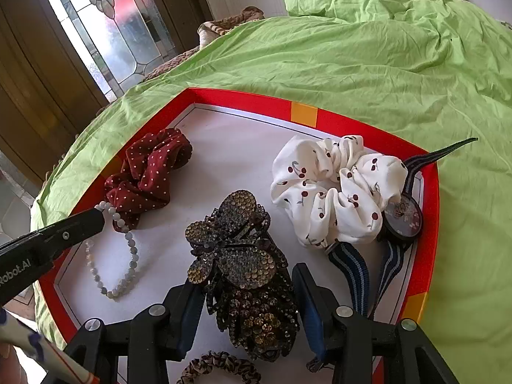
[request] If a flashlight at the striped-strap watch were aimed straight at the rhinestone butterfly hair clip, which way across the photo would its beam point, right or left?
[reply] left
[request] Sweeping your gaze from the left side of the picture, which of the striped-strap watch or the rhinestone butterfly hair clip would you notice later?
[reply] the striped-strap watch
